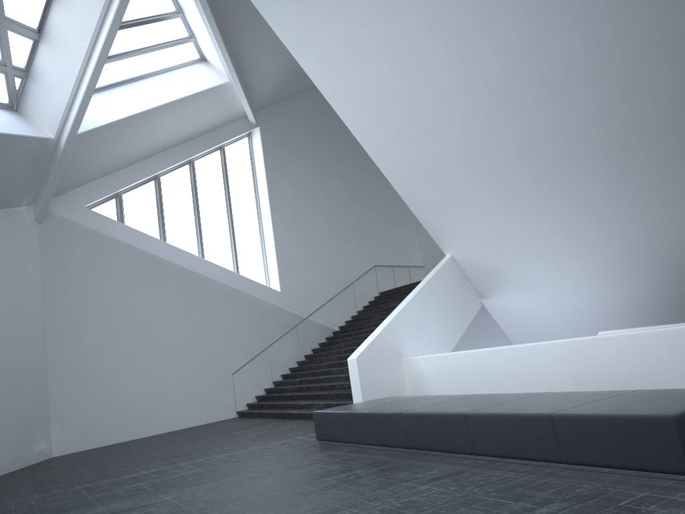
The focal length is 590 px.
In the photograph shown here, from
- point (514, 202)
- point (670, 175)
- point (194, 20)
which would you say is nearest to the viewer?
point (670, 175)

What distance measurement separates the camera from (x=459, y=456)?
6.45 metres

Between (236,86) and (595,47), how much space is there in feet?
38.1

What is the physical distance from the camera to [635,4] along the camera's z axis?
24.6 ft

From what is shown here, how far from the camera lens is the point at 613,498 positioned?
452cm

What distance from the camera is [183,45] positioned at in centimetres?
1654

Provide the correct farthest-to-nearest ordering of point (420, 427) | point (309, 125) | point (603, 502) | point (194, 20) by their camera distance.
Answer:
point (309, 125)
point (194, 20)
point (420, 427)
point (603, 502)

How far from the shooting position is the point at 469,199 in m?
13.8

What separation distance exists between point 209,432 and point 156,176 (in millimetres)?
7992

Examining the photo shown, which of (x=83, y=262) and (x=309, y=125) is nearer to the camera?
(x=83, y=262)

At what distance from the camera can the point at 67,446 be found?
45.8ft

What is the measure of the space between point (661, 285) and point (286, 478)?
9316mm

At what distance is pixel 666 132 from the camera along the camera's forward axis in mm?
8975

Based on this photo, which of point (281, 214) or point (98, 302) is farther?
point (281, 214)

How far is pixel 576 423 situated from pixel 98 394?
41.6ft

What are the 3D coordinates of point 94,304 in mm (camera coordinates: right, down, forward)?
(-6326, 1204, 15141)

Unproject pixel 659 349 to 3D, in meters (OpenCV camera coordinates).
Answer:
(4.48, 1.31, 8.37)

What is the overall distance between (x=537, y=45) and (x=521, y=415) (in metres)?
5.84

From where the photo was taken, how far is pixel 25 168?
42.4ft

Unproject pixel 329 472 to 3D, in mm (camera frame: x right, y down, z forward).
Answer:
(-158, 2602, 7178)

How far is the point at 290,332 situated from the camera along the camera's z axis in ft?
64.8

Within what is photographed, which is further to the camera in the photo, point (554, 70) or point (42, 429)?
point (42, 429)

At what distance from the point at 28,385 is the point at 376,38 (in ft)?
34.2
